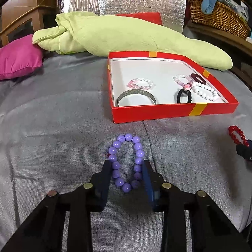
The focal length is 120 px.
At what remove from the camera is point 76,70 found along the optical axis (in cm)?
32.5

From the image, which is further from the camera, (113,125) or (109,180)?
(113,125)

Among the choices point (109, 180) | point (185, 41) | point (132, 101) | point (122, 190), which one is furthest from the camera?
point (185, 41)

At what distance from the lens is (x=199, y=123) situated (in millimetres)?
167

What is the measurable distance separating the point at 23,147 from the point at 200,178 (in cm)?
26.3

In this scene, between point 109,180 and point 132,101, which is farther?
point 132,101

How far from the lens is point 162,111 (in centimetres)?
16.1

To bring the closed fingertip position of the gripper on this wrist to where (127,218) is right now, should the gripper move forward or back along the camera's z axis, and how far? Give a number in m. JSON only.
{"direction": "back", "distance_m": 0.036}

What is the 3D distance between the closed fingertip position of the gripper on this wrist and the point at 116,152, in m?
0.018

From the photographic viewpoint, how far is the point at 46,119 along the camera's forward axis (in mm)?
179

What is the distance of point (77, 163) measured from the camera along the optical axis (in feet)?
0.422

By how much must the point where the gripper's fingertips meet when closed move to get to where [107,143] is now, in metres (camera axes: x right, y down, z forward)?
(-0.022, -0.021, 0.019)

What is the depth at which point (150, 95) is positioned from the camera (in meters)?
0.200

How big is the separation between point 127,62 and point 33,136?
302mm

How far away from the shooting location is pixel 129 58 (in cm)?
32.9

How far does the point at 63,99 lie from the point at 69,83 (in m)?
0.078

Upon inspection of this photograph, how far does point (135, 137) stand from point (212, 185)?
0.120 m

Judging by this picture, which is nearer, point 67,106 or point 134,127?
point 134,127

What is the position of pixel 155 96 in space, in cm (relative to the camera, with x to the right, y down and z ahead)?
(5.3, -5.4, 20.6)

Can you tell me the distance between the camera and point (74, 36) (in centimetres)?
28.0

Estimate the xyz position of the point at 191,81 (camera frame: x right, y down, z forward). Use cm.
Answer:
(15.3, -10.9, 23.7)

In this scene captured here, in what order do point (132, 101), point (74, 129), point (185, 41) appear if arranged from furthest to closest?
1. point (185, 41)
2. point (132, 101)
3. point (74, 129)

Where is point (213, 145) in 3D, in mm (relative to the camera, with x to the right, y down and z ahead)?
(130, 27, 140)

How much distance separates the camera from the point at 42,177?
0.369 ft

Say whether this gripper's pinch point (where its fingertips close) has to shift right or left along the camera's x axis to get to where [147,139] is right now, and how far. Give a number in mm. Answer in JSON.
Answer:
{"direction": "right", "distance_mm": 28}

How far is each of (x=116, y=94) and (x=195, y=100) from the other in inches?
5.97

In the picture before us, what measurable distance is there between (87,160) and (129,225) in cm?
8.8
